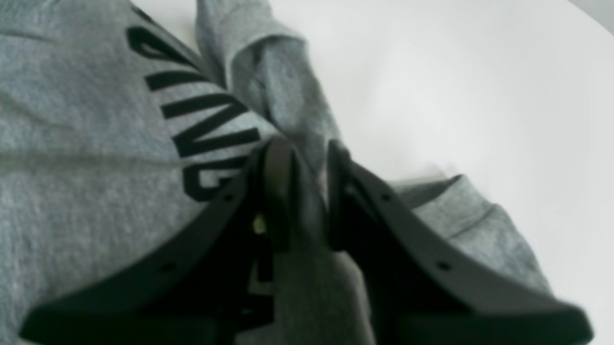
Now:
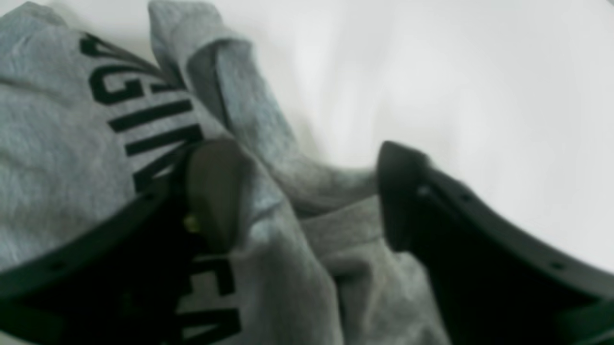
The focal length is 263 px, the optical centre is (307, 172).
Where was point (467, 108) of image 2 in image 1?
[499, 134]
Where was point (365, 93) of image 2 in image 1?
[401, 108]
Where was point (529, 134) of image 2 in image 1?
[556, 166]
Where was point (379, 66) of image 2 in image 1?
[415, 83]
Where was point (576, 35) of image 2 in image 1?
[599, 78]
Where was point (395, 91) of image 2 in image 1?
[431, 109]
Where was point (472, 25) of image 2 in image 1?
[504, 56]
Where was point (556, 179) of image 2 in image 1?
[581, 211]
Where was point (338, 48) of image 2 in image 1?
[377, 62]
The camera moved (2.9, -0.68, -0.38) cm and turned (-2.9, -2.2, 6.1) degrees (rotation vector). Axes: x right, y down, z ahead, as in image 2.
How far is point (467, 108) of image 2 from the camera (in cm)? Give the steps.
Same point in image 1: (499, 134)
Lens distortion: small
Corrected for the turn = (499, 134) rotated by (2.9, 2.2, -6.1) degrees = (511, 97)
Disparity in x = 511 − 467 = 44 px
Pixels from centre = 511 − 307 = 204 px
Depth = (focal length × move right − pixels from centre × move ahead) / disparity = (263 × 2.9 − 204 × (-0.38)) / 44 = (762.7 − (-77.52)) / 44 = 840.22 / 44 = 19.1 cm
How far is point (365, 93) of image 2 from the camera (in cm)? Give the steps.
Same point in image 1: (401, 108)
Lens distortion: small
Corrected for the turn = (401, 108) rotated by (2.9, 2.2, -6.1) degrees = (406, 82)
Disparity in x = 406 − 365 = 41 px
Pixels from centre = 406 − 307 = 99 px
Depth = (focal length × move right − pixels from centre × move ahead) / disparity = (263 × 2.9 − 99 × (-0.38)) / 41 = (762.7 − (-37.62)) / 41 = 800.32 / 41 = 19.5 cm
